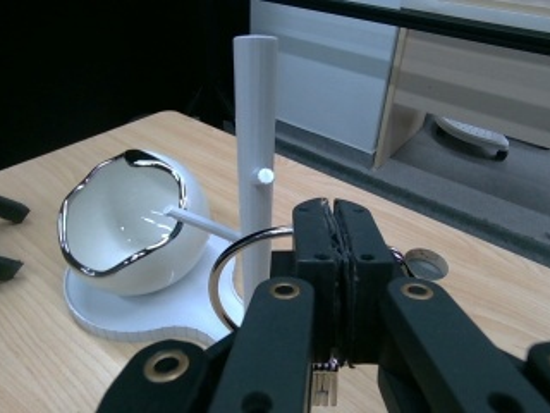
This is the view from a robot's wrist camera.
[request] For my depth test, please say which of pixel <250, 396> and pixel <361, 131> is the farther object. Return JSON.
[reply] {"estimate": "pixel <361, 131>"}
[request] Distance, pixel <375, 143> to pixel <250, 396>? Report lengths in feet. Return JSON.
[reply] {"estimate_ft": 5.5}
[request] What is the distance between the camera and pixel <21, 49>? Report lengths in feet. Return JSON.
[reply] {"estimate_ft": 3.8}
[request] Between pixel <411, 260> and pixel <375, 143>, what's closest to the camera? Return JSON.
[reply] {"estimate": "pixel <411, 260>"}
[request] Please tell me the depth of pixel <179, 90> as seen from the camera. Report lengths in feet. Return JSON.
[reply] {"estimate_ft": 5.6}
